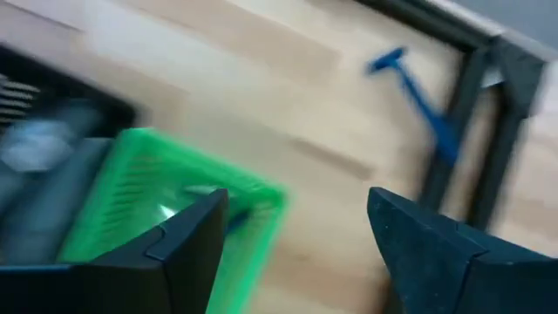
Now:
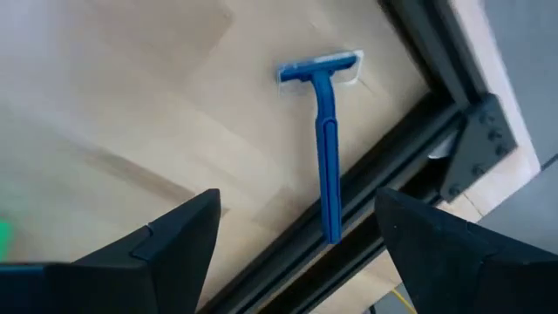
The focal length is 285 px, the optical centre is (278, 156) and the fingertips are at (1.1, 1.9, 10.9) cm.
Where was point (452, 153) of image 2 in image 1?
[507, 77]
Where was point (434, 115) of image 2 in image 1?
[471, 61]
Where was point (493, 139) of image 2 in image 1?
[521, 59]
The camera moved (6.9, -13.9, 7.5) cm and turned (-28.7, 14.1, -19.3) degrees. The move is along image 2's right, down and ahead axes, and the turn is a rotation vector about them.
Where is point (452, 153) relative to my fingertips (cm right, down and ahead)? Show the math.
In image 1: (507, 77)
Lens distortion: small
Corrected for the turn = (507, 77) rotated by (28.7, -14.1, 19.3) degrees = (479, 2)
Parallax in y = 2 - 153 = -151 px
Pixels from centre = 2 - 156 = -154 px
Depth = (focal length × move down - pixels from centre × move ahead) / parallax = (285 × (-13.9) - (-154) × 7.5) / (-151) = (-3961.5 - (-1155)) / (-151) = -2806.5 / (-151) = 18.6 cm
Right of the camera ≈ 11.6 cm
Down from the camera ≈ -0.2 cm
Offset = (right, down, depth) - fingertips = (11.6, -0.2, 18.6) - (1.1, 1.9, 10.9) = (10.5, -2.1, 7.7) cm
Would closing now pinch that exact spot? no
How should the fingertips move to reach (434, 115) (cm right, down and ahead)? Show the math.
In image 1: (471, 61)
Lens distortion: small
Corrected for the turn = (471, 61) rotated by (28.7, -14.1, 19.3) degrees = (463, -33)
Parallax in y = -33 - 115 = -148 px
Pixels from centre = -33 - 156 = -189 px
Depth = (focal length × move down - pixels from centre × move ahead) / parallax = (285 × (-13.9) - (-189) × 7.5) / (-148) = (-3961.5 - (-1417.5)) / (-148) = -2544 / (-148) = 17.2 cm
Right of the camera = (x - centre x) × depth / focal length = (434 - 278) × 17.2 / 285 = 9.4 cm
Down from the camera = (y - centre y) × depth / focal length = (115 - 156) × 17.2 / 285 = -2.5 cm
Offset = (right, down, depth) - fingertips = (9.4, -2.5, 17.2) - (1.1, 1.9, 10.9) = (8.3, -4.4, 6.3) cm
Would closing now pinch that exact spot? no
